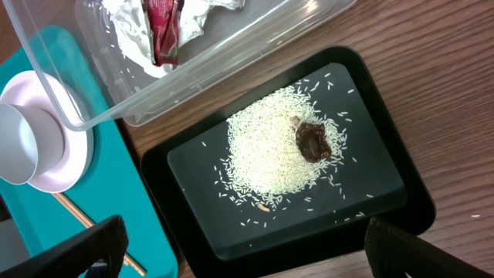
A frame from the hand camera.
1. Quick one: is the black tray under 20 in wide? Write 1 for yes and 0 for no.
1
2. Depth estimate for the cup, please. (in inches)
Somewhere near 13.9 in.
